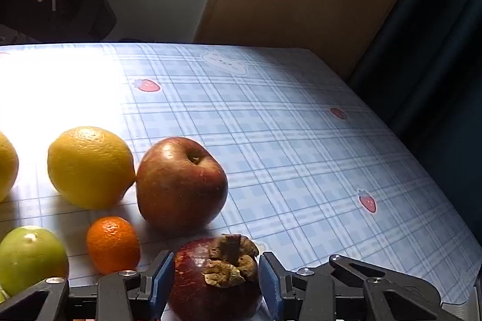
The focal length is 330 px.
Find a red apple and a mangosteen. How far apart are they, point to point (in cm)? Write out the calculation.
Red apple: pixel (182, 184), depth ≈ 19.8 cm
Mangosteen: pixel (216, 296), depth ≈ 14.7 cm
Offset in the image plane ≈ 5.5 cm
Depth offset = 19.8 − 14.7 = 5.1 cm
Straight-line distance = √(offset in the image plane² + depth offset²) = √(5.5² + 5.1²) = 7.5 cm
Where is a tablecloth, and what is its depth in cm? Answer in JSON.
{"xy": [288, 146], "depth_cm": 34.6}
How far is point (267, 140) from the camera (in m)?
0.339
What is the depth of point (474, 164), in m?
0.407
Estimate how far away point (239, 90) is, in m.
0.389
